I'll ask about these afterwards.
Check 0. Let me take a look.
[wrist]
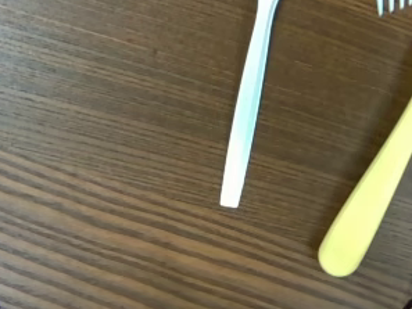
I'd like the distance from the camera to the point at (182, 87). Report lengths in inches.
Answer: Approximately 8.5 inches.
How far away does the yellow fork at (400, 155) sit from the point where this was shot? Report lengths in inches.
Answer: Somewhere near 8.7 inches.
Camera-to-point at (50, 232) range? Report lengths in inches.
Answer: Around 8.4 inches.
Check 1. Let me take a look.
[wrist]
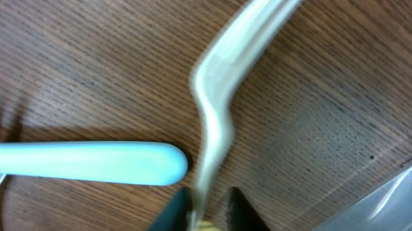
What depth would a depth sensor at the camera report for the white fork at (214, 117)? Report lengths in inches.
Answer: It's about 3.7 inches away.
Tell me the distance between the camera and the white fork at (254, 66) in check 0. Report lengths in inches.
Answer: About 8.5 inches.
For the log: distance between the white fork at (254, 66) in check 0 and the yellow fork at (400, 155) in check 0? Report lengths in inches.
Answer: Around 3.3 inches.
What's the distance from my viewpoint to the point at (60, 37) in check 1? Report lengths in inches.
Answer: 3.2 inches or so.
